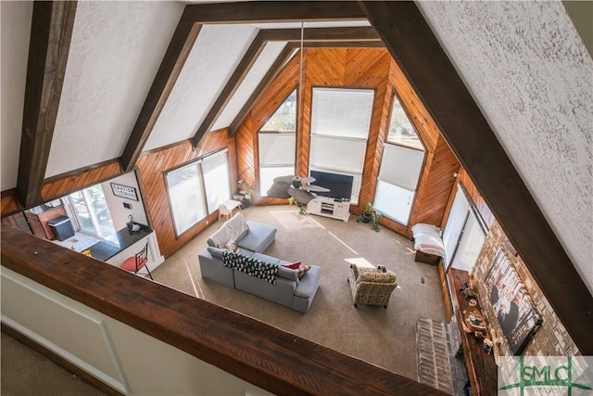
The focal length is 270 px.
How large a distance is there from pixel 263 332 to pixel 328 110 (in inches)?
256

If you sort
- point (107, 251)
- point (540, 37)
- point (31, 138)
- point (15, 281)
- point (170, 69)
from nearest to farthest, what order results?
1. point (540, 37)
2. point (15, 281)
3. point (31, 138)
4. point (170, 69)
5. point (107, 251)

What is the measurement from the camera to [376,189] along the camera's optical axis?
6910 mm

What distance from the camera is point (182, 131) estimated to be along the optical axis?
17.8 ft

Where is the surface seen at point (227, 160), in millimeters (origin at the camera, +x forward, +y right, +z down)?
(7418, -1914, -1028)

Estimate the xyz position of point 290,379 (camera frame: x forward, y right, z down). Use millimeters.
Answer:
(617, -14, 419)

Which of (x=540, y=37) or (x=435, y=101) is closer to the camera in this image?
(x=540, y=37)

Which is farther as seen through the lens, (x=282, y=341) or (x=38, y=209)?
(x=38, y=209)

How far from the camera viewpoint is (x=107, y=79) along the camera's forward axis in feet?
9.95

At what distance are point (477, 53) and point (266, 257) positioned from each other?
15.3ft

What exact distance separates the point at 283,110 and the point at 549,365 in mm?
6519

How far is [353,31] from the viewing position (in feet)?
13.2

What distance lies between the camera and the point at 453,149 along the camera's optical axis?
1614 mm

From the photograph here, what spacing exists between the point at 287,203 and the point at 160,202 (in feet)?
11.9

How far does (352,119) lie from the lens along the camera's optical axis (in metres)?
6.54

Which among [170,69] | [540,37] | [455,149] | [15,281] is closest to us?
[540,37]

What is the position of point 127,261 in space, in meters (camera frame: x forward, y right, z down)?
(4.79, -3.02, 1.13)

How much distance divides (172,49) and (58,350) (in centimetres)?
330

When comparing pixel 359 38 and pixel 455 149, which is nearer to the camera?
pixel 455 149

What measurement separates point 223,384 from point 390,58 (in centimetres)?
641

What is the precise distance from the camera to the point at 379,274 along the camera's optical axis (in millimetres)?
4344

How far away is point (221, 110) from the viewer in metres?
5.50

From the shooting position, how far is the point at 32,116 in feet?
8.84
